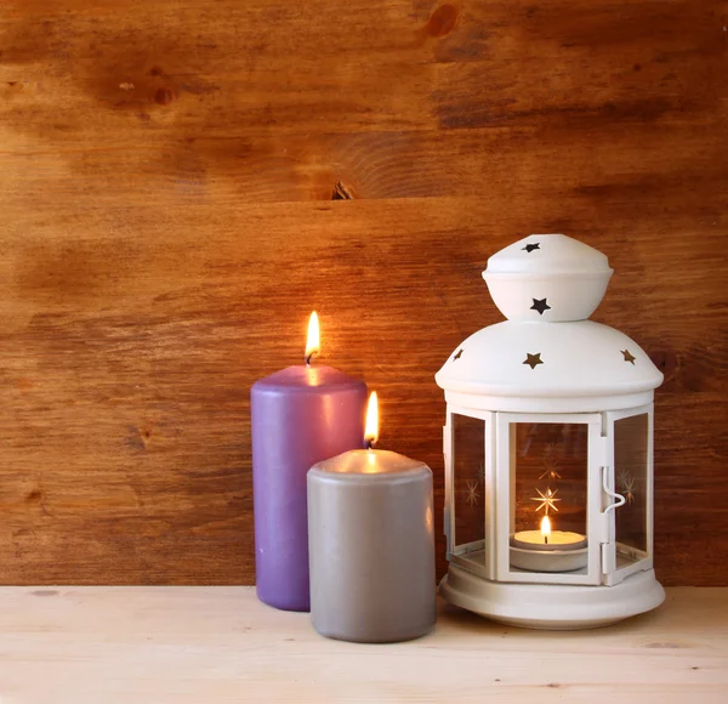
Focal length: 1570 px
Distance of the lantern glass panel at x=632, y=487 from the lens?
33.3 inches

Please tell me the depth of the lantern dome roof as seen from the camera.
32.5 inches

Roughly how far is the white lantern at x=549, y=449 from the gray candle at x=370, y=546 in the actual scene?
4.3 inches

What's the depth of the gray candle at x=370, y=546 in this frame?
32.0 inches

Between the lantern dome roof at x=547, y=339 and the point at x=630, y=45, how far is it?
7.5 inches

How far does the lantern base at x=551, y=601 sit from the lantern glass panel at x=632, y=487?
3.1 inches

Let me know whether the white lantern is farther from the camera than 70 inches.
no

